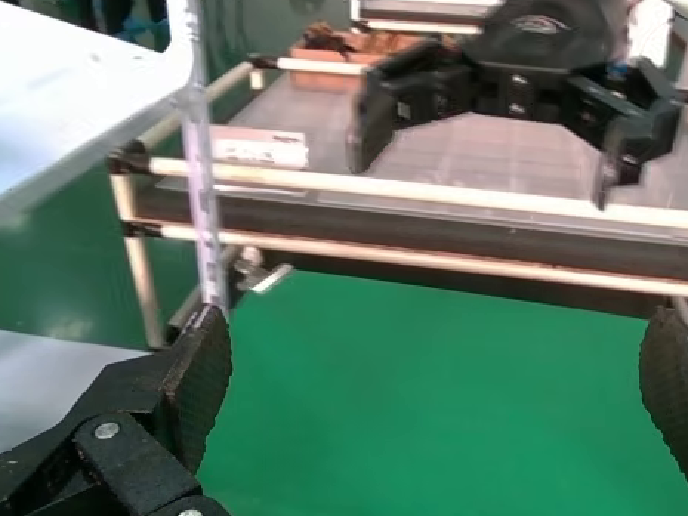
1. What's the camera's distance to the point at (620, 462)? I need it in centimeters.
54.3 cm
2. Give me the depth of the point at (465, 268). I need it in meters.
0.955 m
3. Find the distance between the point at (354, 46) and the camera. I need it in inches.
63.2 in
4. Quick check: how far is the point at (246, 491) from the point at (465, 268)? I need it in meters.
0.532 m
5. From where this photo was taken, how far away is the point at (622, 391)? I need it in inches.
24.4 in
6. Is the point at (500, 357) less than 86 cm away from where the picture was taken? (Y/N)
Y
